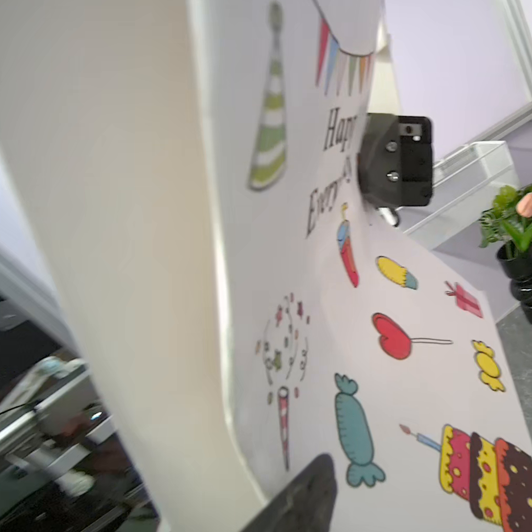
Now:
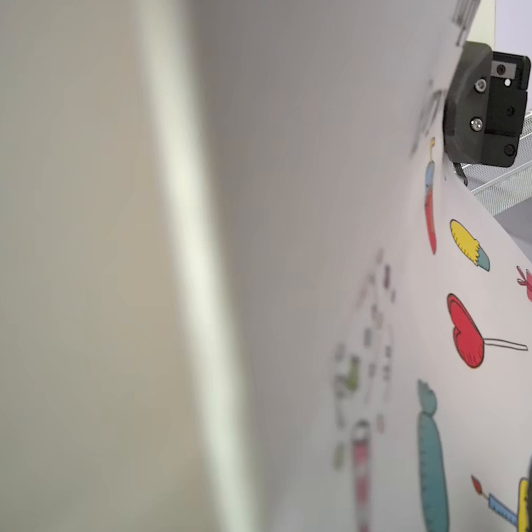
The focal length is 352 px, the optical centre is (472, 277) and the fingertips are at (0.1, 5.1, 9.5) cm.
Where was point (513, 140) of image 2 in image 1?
[427, 183]
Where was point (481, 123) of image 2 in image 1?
[397, 175]
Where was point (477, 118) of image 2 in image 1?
[393, 171]
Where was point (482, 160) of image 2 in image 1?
[403, 203]
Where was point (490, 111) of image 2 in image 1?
[404, 164]
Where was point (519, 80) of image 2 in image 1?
[425, 136]
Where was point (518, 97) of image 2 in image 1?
[425, 150]
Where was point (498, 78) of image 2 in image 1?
[407, 136]
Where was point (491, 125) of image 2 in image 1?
[406, 174]
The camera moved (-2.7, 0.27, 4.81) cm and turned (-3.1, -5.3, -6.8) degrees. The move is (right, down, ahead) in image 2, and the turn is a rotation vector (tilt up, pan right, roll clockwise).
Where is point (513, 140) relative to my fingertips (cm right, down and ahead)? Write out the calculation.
In image 1: (427, 183)
Lens distortion: small
With the camera's turn undone = (427, 183) rotated by (3.1, 5.3, 6.8) degrees = (472, 160)
Parallax in x = 472 - 513 = -41 px
Pixels from centre = 472 - 472 = 0 px
Depth = (focal length * move right - pixels from centre * move ahead) / parallax = (352 * (-2.7) - 0 * 4.81) / (-41) = (-950.4 - 0) / (-41) = -950.4 / (-41) = 23.2 cm
Right of the camera ≈ 2.7 cm
Down from the camera ≈ -8.4 cm
From the fingertips = (right, down, depth) - fingertips = (2.7, -8.4, 23.2) - (0.1, 5.1, 9.5) = (2.6, -13.5, 13.7) cm
Would closing now pinch that exact spot? no
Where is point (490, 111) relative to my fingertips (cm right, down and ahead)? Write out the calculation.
In image 1: (404, 164)
Lens distortion: small
With the camera's turn undone = (404, 164) rotated by (3.1, 5.3, 6.8) degrees = (451, 139)
Parallax in x = 451 - 490 = -39 px
Pixels from centre = 451 - 472 = -21 px
Depth = (focal length * move right - pixels from centre * move ahead) / parallax = (352 * (-2.7) - (-21) * 4.81) / (-39) = (-950.4 - (-101.01)) / (-39) = -849.39 / (-39) = 21.8 cm
Right of the camera ≈ 1.1 cm
Down from the camera ≈ -9.6 cm
From the fingertips = (right, down, depth) - fingertips = (1.1, -9.6, 21.8) - (0.1, 5.1, 9.5) = (1.0, -14.7, 12.3) cm
Would closing now pinch that exact spot? no
